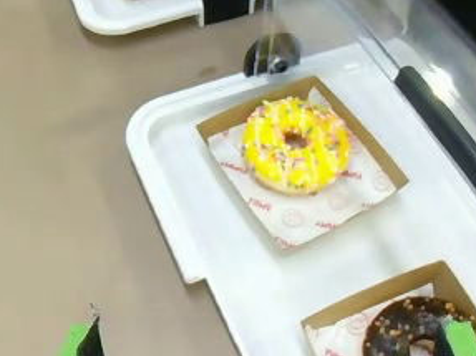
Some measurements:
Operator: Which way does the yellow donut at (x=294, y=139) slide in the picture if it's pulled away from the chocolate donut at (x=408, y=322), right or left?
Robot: left
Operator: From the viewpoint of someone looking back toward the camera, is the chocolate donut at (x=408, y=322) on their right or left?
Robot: left
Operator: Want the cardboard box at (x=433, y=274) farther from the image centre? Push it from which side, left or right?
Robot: left
